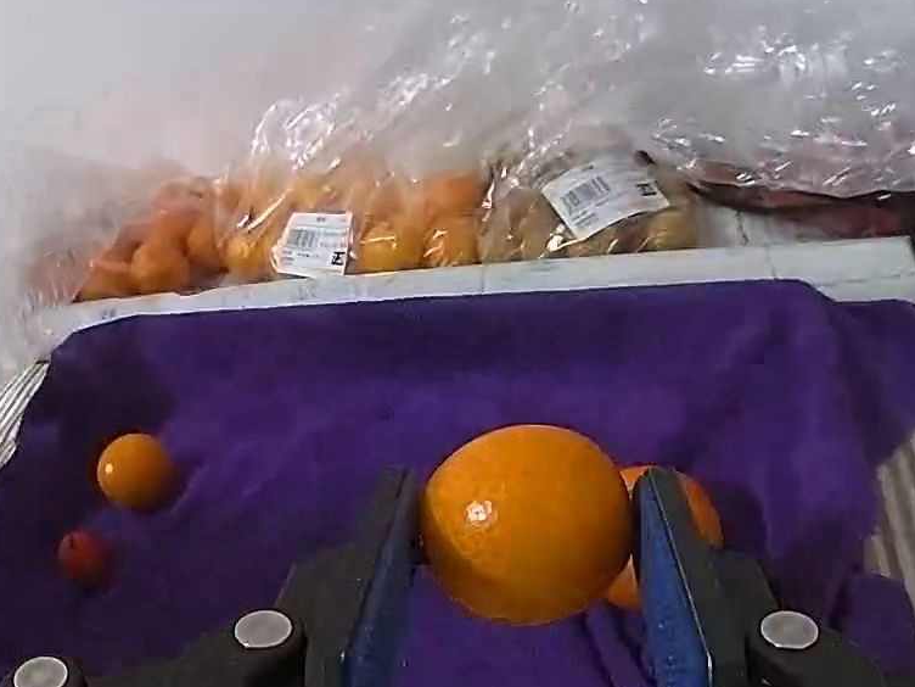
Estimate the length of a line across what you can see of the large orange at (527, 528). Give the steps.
Real size ≈ 3.1 cm
Endpoints: (512, 425), (541, 624)
Size in pixels = √((541 − 512)² + (624 − 425)²) = 201 px
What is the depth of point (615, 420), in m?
0.271
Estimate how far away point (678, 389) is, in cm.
26.9
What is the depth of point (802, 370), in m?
0.241
